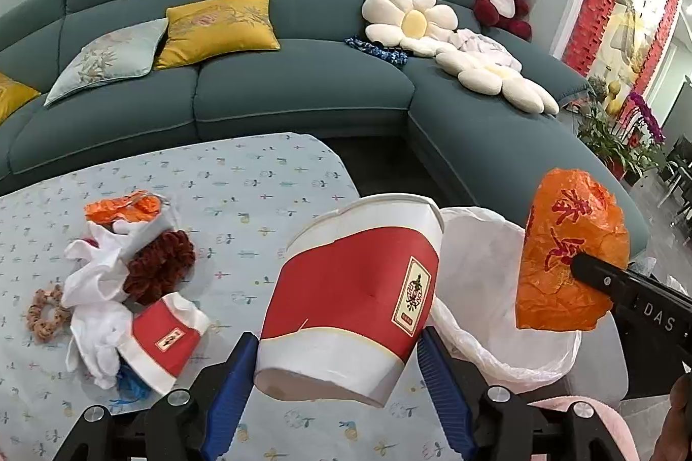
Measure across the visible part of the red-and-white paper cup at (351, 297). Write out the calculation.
Real size ≈ 6.3 cm
Opposite edges: (276, 283), (428, 313)
Size in pixels = √((428 - 276)² + (313 - 283)²) = 155 px
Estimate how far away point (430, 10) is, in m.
1.112
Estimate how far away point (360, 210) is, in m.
0.132
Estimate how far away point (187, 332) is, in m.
0.256
